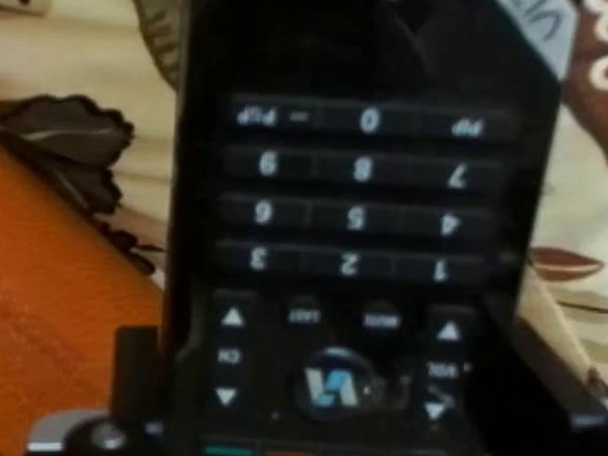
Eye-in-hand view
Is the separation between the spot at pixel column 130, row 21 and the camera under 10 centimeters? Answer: No.
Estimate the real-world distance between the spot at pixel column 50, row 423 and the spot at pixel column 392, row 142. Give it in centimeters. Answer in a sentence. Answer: The distance from the spot at pixel column 50, row 423 to the spot at pixel column 392, row 142 is 6.3 centimeters.
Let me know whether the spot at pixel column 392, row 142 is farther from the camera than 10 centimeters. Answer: Yes.
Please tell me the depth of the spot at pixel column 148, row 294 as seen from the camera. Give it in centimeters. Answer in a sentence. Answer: The camera sees the spot at pixel column 148, row 294 at a depth of 26.9 centimeters.
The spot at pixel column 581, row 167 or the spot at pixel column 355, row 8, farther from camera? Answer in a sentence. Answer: Between the spot at pixel column 581, row 167 and the spot at pixel column 355, row 8, the object deeper in the scene is the spot at pixel column 581, row 167.
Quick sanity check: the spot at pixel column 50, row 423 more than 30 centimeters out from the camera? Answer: No.
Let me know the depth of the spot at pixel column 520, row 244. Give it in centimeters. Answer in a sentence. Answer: Measured from the camera, the spot at pixel column 520, row 244 is 14.7 centimeters away.
